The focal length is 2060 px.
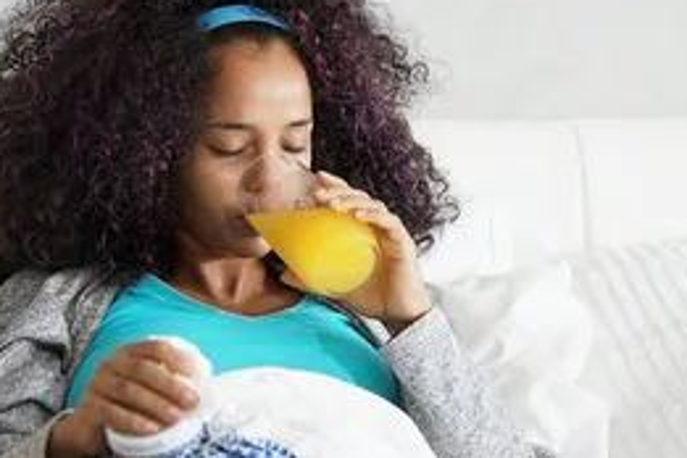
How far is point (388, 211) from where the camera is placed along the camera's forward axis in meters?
1.92

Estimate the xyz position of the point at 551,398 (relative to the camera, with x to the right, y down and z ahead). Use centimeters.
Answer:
(21, 17, 207)

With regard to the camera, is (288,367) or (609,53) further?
(609,53)

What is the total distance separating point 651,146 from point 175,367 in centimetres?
104

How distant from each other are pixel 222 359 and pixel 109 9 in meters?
0.38

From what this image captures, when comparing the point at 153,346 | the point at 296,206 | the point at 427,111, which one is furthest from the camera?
the point at 427,111

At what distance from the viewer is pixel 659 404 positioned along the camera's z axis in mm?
2148

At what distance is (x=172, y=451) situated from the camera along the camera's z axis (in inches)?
61.6

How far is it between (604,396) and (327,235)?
1.61 feet

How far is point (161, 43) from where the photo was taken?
198 centimetres

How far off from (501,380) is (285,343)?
261 mm

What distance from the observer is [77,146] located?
1975 mm

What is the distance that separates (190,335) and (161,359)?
0.34 m

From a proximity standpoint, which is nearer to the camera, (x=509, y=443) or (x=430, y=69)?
(x=509, y=443)

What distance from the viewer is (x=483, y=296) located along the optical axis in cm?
213

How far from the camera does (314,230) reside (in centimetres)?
181

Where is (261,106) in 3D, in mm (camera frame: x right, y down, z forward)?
(-76, -114, 1926)

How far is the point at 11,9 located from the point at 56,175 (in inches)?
18.6

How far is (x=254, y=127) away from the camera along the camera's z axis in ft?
6.31

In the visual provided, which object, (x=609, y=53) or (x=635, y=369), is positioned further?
(x=609, y=53)

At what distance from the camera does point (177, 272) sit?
2.03 m

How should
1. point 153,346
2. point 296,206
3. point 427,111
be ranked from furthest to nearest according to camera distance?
point 427,111 → point 296,206 → point 153,346

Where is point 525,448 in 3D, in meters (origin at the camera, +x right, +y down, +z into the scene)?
(0.17, 0.20, 1.94)
